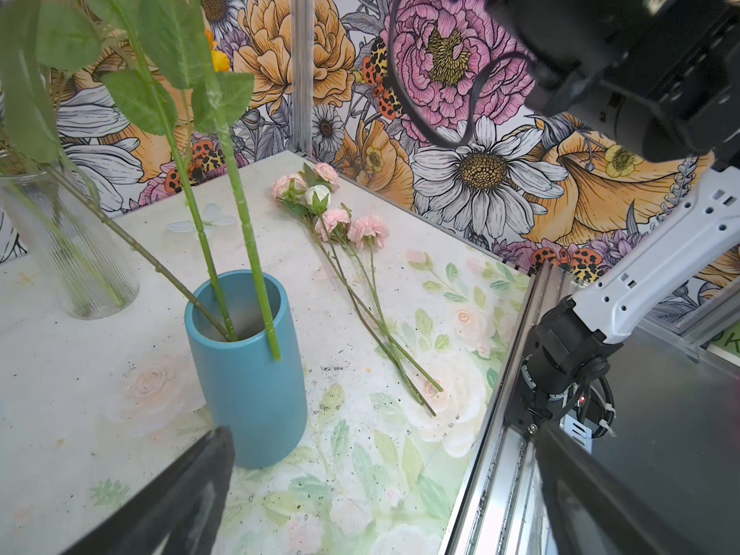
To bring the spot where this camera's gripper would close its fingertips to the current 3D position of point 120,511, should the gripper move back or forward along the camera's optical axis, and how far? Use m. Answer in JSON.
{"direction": "back", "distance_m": 0.028}

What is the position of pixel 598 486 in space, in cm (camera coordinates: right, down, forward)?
(5.2, 4.4, 6.8)

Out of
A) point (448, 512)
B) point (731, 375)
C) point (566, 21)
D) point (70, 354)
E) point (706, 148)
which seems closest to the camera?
point (566, 21)

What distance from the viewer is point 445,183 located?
0.748 m

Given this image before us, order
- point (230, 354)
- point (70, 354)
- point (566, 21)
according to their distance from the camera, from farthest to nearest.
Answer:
point (70, 354), point (230, 354), point (566, 21)

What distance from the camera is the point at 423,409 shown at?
430mm

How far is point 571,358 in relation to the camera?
0.384 m

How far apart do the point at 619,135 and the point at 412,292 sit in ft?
1.432

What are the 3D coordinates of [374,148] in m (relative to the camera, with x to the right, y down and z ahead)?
(0.014, -0.319, 0.815)

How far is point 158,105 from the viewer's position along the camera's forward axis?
0.688 ft

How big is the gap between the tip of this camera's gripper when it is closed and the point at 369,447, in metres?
0.329

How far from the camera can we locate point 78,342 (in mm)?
435

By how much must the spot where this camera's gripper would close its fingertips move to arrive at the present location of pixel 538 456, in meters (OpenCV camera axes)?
(0.047, 0.004, -0.001)

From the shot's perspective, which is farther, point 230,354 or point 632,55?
point 230,354

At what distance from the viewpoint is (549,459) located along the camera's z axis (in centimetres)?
8.7

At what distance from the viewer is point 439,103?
0.662 metres

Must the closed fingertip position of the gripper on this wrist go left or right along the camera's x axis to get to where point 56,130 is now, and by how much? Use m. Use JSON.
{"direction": "left", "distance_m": 0.168}

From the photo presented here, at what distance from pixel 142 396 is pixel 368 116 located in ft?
2.278

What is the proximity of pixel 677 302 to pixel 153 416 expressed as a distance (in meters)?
0.895

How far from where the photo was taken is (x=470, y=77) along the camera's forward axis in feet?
1.976

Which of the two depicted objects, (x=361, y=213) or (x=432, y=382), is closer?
(x=432, y=382)

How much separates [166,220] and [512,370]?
67.0cm

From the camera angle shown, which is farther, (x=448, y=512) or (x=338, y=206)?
(x=338, y=206)

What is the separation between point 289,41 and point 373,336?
70.1 centimetres

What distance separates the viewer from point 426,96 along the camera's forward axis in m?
0.669

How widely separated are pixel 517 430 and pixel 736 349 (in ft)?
1.587

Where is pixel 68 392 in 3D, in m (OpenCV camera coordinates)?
(-0.353, 0.127, 0.392)
